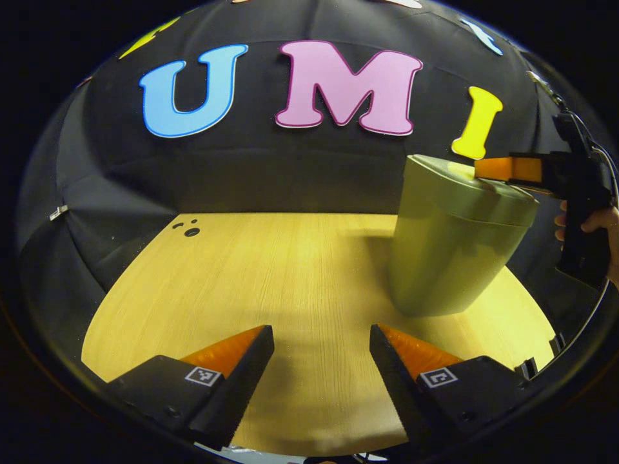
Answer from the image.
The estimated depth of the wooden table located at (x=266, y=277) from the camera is 438 millimeters.
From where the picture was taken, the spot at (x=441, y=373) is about 58 millimeters away.
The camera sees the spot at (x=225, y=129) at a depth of 455 millimeters.
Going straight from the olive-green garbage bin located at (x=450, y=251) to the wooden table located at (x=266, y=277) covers 363 millimeters.
